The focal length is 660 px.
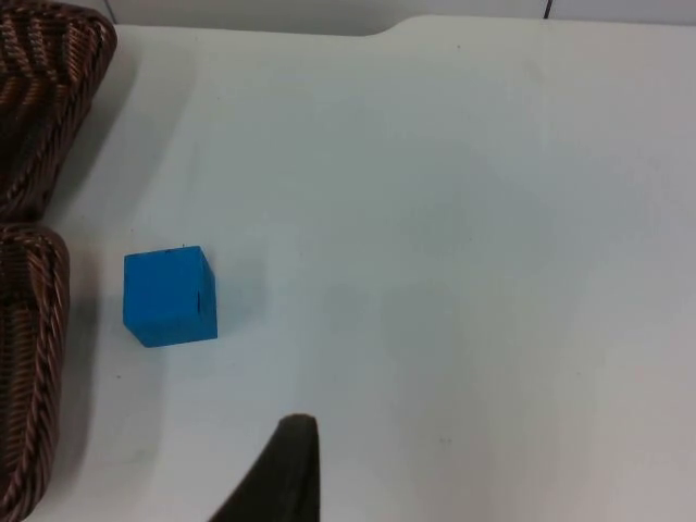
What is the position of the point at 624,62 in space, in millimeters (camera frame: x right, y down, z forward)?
(235, -184, 565)

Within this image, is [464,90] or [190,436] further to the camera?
[464,90]

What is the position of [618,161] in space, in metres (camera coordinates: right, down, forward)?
(0.212, -0.093, 0.522)

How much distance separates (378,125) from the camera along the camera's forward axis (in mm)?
547

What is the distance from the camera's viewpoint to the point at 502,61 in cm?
57.2

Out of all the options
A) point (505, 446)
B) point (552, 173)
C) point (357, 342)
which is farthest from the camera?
point (552, 173)

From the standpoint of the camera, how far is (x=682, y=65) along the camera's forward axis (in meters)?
0.561

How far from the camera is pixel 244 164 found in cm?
53.6

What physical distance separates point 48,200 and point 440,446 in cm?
34.2

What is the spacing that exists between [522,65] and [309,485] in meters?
0.544

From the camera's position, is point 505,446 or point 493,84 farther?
point 493,84

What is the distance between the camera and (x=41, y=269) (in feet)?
1.399

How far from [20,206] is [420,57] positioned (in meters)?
0.343

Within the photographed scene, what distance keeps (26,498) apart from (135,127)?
1.024 ft

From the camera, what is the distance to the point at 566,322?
46.5cm

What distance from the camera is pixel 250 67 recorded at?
0.581 meters

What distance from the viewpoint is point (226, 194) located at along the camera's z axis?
52.4 cm

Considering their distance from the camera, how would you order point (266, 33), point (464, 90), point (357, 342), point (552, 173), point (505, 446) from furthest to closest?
point (266, 33), point (464, 90), point (552, 173), point (357, 342), point (505, 446)

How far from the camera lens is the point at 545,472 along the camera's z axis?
1.381 ft

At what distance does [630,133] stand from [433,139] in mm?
156

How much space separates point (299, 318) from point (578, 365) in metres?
0.194

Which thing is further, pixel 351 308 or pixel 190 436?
pixel 351 308

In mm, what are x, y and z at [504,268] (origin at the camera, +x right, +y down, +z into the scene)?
(115, -9, 485)
